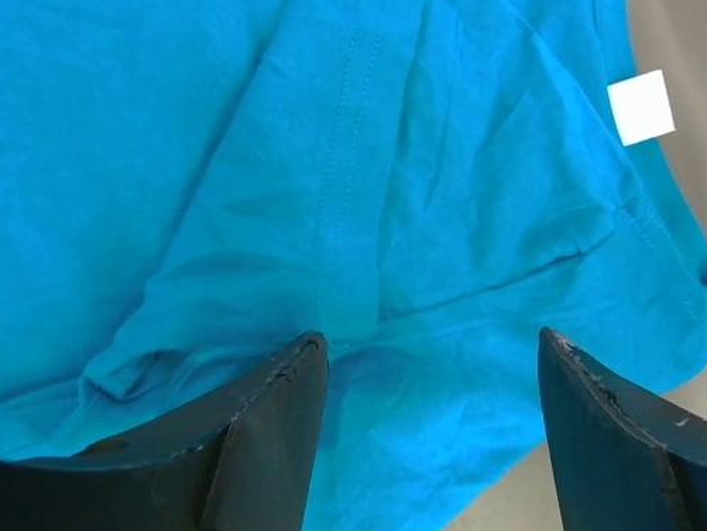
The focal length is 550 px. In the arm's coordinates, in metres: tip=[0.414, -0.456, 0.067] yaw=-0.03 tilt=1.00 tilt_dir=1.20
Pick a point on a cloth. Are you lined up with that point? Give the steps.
Cloth: at (244, 141)
Spot straight below the gripper: (384, 337)
Error right in the picture ≈ -0.045 m
Error up in the picture ≈ 0.057 m
Picture right, in the arm's axes = (cos(yaw), sin(yaw)) = (cos(-0.03), sin(-0.03)) = (1.000, -0.030)
Picture up, in the arm's axes = (-sin(yaw), cos(yaw)) = (0.030, 1.000)
Move = error right × picture right + error up × picture up = -0.045 × (1.000, -0.030) + 0.057 × (0.030, 1.000) = (-0.043, 0.058) m
Target = tip + move = (0.414, -0.456) + (-0.043, 0.058) = (0.371, -0.398) m
Length of the move = √((-0.043)² + 0.058²) = 0.072 m
Lined up (within 0.02 m)? 0.072 ≥ 0.02, so no
